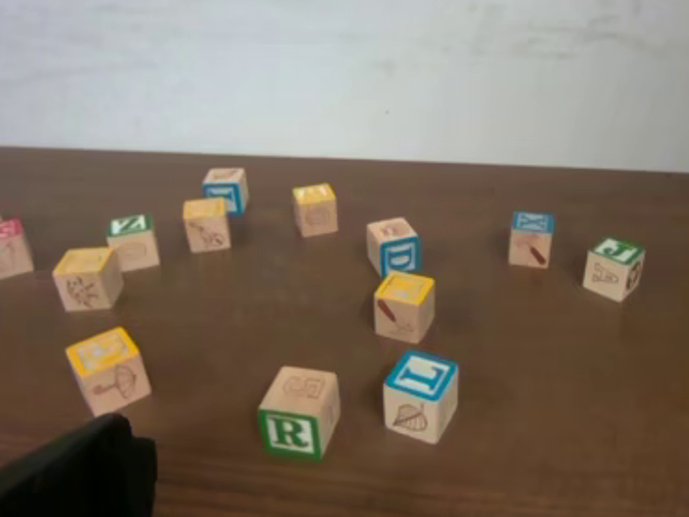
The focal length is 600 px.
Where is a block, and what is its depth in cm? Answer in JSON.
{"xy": [300, 403], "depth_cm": 29.3}
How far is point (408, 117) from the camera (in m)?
0.615
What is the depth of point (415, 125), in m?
0.618
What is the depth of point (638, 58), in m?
0.569
